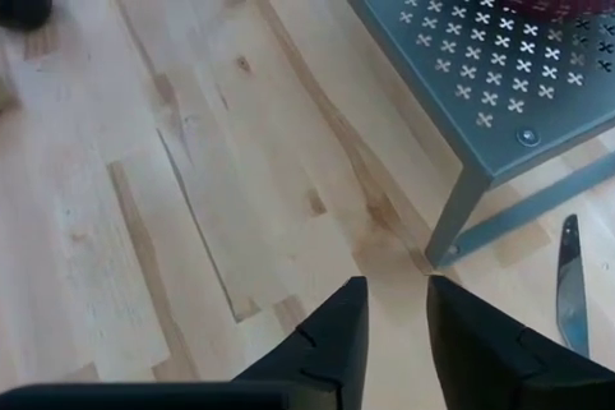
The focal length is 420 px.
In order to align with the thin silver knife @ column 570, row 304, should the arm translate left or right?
I'm going with right.
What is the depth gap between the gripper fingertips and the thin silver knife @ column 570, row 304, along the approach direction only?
I'd say 14.7 cm.
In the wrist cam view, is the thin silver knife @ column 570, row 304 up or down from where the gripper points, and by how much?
9.0 cm down relative to the gripper axis.
